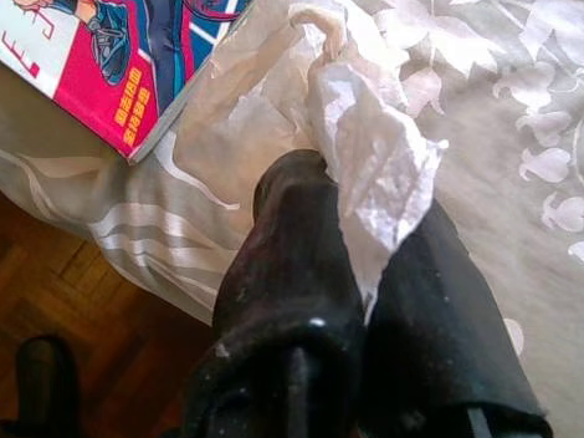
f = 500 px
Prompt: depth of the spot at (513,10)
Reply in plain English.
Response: Looks like 27.4 centimeters.

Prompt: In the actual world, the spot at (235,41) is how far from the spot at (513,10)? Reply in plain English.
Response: Roughly 22.3 centimeters in a straight line.

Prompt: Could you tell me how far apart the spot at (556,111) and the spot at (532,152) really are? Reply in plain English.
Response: Around 2.7 centimeters, point to point.

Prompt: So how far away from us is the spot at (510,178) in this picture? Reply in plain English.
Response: Close to 27.2 centimeters.

